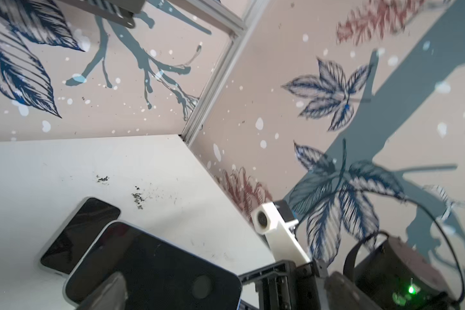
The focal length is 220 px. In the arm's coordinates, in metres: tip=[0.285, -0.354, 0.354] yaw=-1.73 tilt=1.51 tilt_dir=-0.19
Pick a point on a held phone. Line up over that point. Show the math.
Held phone: at (80, 234)
Spot straight below the gripper: below the picture
Gap right in the picture ≈ -0.115 m
Gap up in the picture ≈ 0.220 m
Picture right, in the arm's axes = (cos(yaw), sin(yaw)) = (cos(-1.73), sin(-1.73)) = (-0.159, -0.987)
Picture up, in the arm's axes = (-sin(yaw), cos(yaw)) = (0.987, -0.159)
Move = gap right × picture right + gap up × picture up = -0.115 × (-0.159, -0.987) + 0.220 × (0.987, -0.159) = (0.235, 0.079) m
New position = tip + move = (0.285, -0.354) + (0.235, 0.079) = (0.520, -0.275) m
Length of the move = √(0.235² + 0.079²) = 0.248 m
Lined up before moving (within 0.02 m)? 0.248 ≥ 0.02, so no
